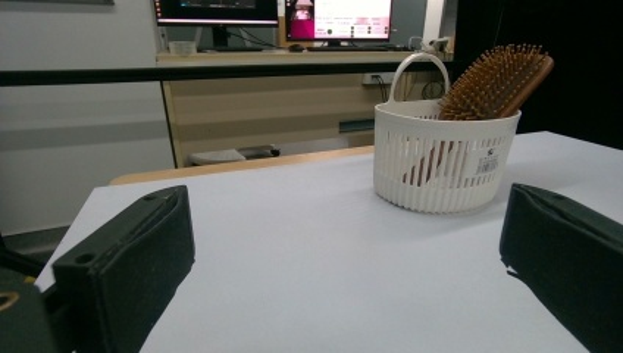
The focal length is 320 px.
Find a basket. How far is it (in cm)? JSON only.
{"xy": [440, 158], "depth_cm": 31.2}
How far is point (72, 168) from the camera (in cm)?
125.1
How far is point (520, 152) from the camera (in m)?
0.537
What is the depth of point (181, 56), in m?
1.254
